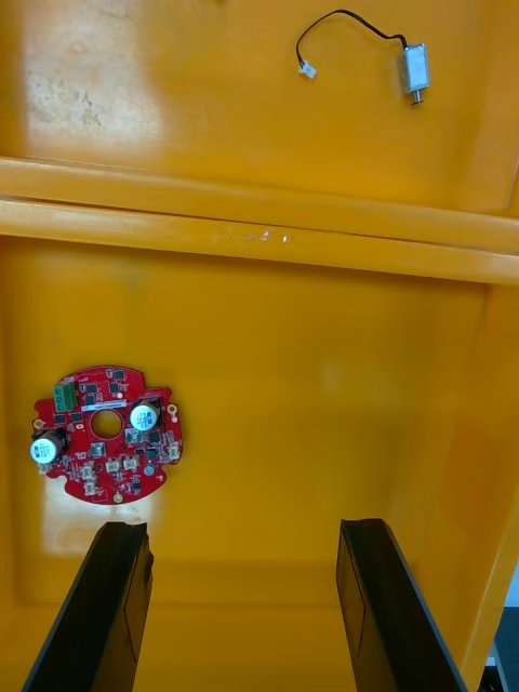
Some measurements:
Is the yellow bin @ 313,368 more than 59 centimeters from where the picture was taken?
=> No.
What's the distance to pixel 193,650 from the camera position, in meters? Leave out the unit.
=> 0.30
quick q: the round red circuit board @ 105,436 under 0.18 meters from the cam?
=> No.
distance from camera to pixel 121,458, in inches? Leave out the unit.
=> 11
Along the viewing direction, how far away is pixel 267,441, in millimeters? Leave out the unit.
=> 288
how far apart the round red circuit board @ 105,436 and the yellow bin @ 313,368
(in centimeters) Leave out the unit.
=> 14
